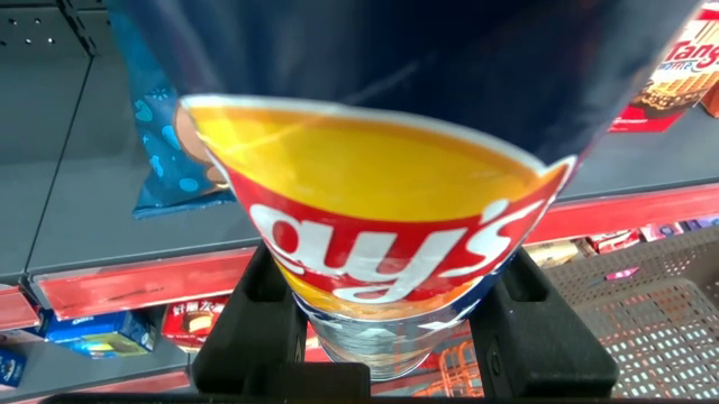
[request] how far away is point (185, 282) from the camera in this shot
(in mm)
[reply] 304mm
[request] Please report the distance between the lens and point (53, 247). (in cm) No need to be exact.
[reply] 30cm
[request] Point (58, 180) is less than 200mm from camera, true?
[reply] No
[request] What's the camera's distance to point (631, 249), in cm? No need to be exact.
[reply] 41cm
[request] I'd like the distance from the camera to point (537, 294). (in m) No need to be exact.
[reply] 0.08m
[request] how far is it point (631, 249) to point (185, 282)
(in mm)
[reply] 463mm
